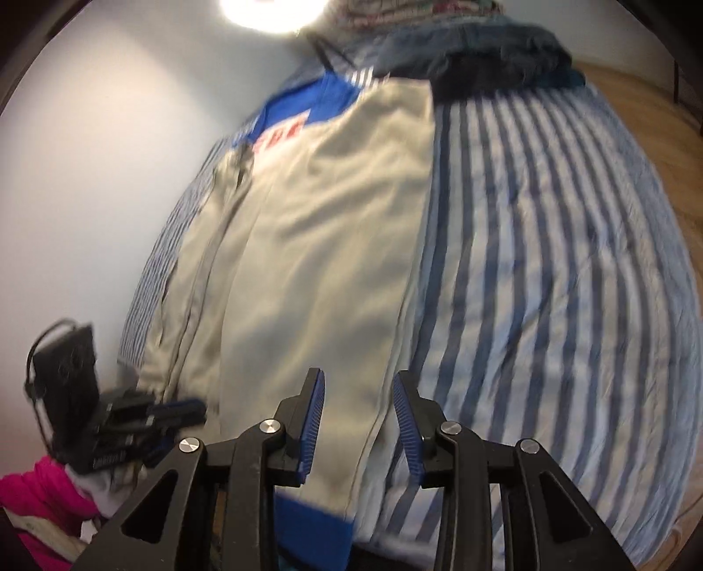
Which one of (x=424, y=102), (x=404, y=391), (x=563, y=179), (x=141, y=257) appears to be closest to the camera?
(x=404, y=391)

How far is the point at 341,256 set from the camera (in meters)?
0.232

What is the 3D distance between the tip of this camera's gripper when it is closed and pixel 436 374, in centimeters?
6.9

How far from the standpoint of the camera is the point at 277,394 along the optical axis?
212 mm

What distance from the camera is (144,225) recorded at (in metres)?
0.587

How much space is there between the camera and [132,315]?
1.796 feet

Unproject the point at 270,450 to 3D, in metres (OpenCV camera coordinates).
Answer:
(-0.025, 0.045, 0.071)

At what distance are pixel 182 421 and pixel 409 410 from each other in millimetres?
188

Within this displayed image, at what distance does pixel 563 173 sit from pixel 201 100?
1.054 meters

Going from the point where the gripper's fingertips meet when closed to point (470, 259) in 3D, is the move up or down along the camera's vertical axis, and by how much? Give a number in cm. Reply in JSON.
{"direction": "up", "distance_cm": 7.0}

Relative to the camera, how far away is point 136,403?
0.473ft

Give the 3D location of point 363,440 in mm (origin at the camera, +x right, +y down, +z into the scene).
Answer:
(7, 90, 162)

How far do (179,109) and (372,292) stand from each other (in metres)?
0.944

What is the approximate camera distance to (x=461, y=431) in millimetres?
74

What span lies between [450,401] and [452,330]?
49 millimetres

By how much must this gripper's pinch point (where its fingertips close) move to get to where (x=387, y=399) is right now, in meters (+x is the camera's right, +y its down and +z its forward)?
(0.022, 0.027, 0.042)

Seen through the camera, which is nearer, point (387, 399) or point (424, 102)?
point (387, 399)

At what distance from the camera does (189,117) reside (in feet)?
2.045

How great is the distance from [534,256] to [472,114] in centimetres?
20.9

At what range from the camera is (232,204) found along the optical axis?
382 millimetres

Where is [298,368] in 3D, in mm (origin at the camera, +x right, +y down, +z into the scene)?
(-44, 52, 212)

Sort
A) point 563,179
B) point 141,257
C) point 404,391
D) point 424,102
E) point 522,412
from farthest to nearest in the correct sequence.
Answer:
point 141,257, point 424,102, point 563,179, point 522,412, point 404,391

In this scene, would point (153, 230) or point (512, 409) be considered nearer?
point (512, 409)

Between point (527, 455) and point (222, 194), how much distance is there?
0.533 metres

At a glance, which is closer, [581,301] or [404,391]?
[404,391]

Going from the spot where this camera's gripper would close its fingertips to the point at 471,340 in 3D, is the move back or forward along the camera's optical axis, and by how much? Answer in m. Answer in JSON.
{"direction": "forward", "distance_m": 0.038}

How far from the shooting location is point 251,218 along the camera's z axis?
345 mm
